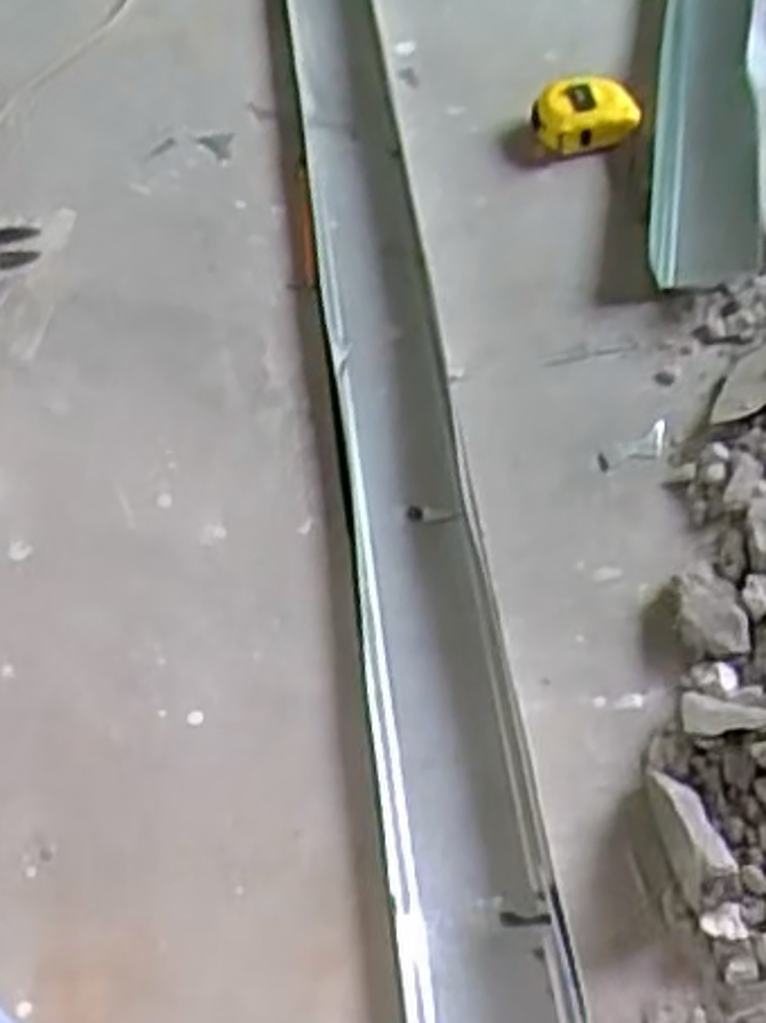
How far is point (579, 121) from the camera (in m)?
1.00
